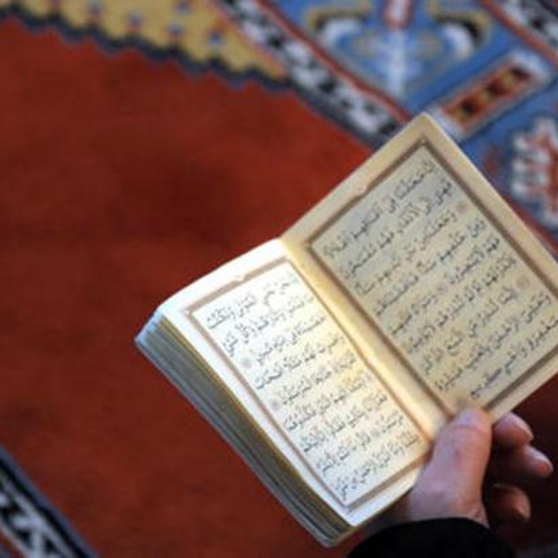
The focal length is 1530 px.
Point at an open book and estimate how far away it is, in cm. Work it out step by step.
Position in the image: (369, 331)
Edges: (215, 425), (528, 234)
Apparent size = sqrt((528 - 215)^2 + (425 - 234)^2) = 367 px
True size ≈ 15.5 cm
Distance = focal length * true size / apparent size = 1530 * 15.5 / 367 = 64.6 cm
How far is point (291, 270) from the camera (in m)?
0.648
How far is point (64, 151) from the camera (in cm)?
94.9
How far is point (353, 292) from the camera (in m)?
0.652
